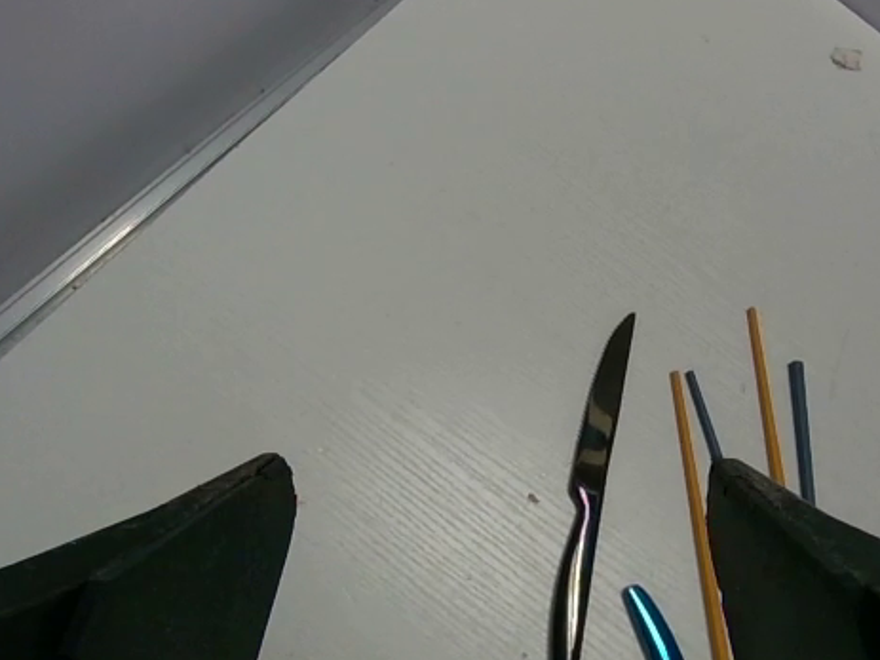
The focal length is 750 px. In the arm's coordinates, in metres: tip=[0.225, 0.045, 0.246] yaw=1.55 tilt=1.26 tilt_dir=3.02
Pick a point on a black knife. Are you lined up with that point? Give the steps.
Black knife: at (584, 504)
Spot straight below the gripper: (370, 589)
Error right in the picture ≈ 0.109 m
Error up in the picture ≈ 0.048 m
Picture right, in the arm's axes = (cos(yaw), sin(yaw)) = (cos(1.55), sin(1.55)) = (0.021, 1.000)
Picture up, in the arm's axes = (-sin(yaw), cos(yaw)) = (-1.000, 0.021)
Move = error right · picture right + error up · picture up = 0.109 · (0.021, 1.000) + 0.048 · (-1.000, 0.021) = (-0.046, 0.110) m
New position = tip + move = (0.225, 0.045) + (-0.046, 0.110) = (0.179, 0.155) m
Distance to move = √((-0.046)² + 0.110²) = 0.119 m
Lined up (within 0.02 m)? 0.119 ≥ 0.02, so no
